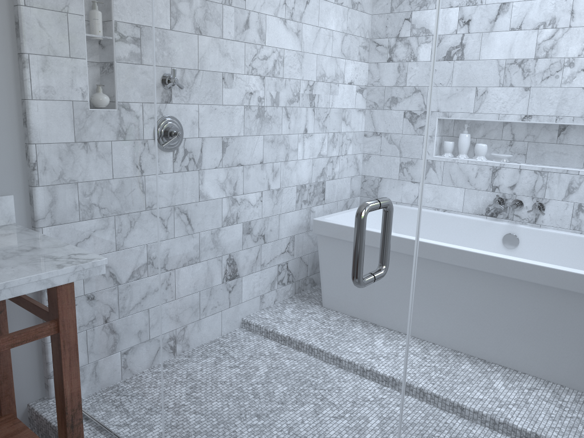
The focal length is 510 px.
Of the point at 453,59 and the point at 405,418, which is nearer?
the point at 405,418

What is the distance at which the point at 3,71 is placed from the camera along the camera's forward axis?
5.95 ft

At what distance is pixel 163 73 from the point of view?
4310 millimetres

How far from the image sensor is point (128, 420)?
3.46 meters

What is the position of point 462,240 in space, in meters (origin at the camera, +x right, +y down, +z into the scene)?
(1.54, 0.20, 4.56)

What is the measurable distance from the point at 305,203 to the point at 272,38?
1.59 m

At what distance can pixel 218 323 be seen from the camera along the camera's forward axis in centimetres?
384

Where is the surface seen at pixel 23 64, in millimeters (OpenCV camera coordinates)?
(-970, -559, 1827)

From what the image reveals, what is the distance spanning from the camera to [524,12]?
15.8 ft

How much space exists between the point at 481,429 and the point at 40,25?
4.69 metres

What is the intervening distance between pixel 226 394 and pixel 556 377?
228cm

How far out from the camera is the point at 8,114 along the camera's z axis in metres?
1.85

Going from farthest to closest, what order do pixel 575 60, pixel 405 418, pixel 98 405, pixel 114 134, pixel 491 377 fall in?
1. pixel 575 60
2. pixel 114 134
3. pixel 98 405
4. pixel 491 377
5. pixel 405 418

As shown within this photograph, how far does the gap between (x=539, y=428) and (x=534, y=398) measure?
0.84 ft

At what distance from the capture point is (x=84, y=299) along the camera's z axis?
12.8ft

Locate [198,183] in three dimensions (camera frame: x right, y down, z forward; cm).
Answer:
(-76, -29, 410)

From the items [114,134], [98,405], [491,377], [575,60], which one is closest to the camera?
[491,377]

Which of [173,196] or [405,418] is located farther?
[173,196]

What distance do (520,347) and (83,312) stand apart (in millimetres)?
3254

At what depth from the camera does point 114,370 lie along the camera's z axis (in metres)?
3.76

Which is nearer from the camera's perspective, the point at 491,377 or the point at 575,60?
the point at 491,377

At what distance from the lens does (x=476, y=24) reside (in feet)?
16.3

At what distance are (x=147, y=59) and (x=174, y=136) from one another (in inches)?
30.2
